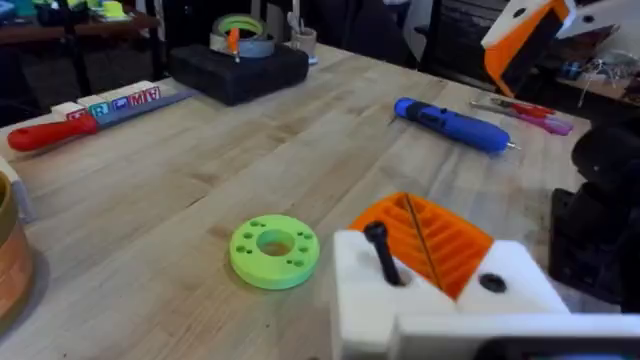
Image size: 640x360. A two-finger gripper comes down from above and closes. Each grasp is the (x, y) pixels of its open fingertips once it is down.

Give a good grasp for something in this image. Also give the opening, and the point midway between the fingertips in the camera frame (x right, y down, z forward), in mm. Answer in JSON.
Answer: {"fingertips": [[209, 264], [281, 253]], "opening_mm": 72, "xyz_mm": [-70, 75, 362]}

